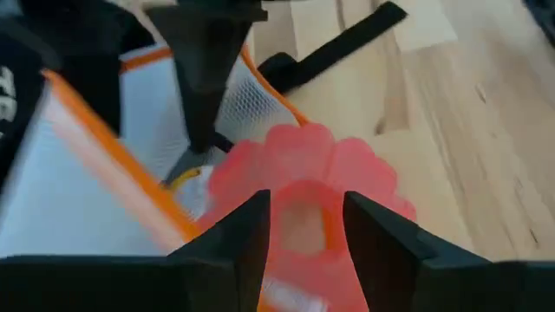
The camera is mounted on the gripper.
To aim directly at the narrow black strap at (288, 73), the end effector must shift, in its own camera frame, up.
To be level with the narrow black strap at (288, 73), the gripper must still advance eight inches.
